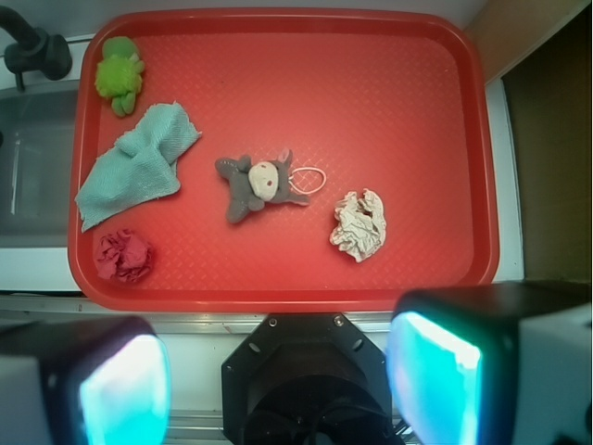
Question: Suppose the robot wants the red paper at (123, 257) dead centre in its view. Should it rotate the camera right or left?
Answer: Left.

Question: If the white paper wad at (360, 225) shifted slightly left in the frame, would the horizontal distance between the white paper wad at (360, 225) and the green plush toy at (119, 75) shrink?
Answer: Yes.

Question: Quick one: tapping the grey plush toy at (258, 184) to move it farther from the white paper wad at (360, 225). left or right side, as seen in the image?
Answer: Right.

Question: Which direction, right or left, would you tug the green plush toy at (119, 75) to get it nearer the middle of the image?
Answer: Right.

